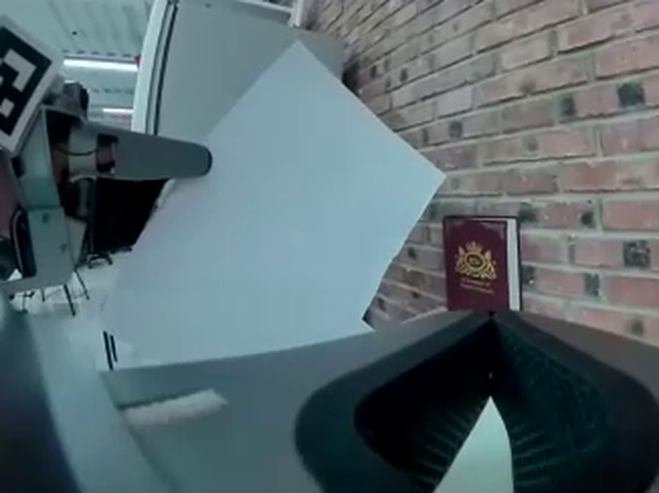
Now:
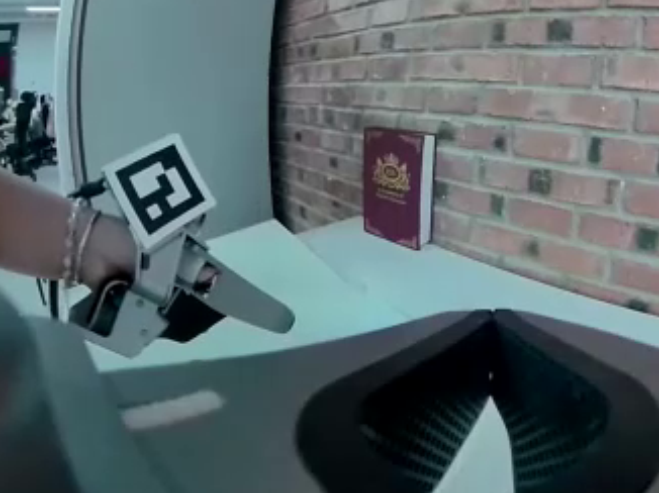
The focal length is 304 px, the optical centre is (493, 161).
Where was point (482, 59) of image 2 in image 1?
[555, 136]
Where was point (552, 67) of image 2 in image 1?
[631, 133]
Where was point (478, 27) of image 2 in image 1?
[546, 104]
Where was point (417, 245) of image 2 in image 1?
hidden
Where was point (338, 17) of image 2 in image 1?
[404, 112]
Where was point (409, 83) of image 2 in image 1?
[483, 169]
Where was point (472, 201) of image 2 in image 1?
[564, 283]
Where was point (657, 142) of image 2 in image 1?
out of view
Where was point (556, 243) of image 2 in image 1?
out of view
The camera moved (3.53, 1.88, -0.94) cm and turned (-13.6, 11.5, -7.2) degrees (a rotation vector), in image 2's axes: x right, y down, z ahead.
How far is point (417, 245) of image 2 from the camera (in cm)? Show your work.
Same point in image 1: hidden, so can't triangulate
Depth by eye ≈ 54.7 cm
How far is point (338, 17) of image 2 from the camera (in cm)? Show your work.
Same point in image 1: (404, 112)
Lens distortion: too large to triangulate
Depth by eye ≈ 65.5 cm
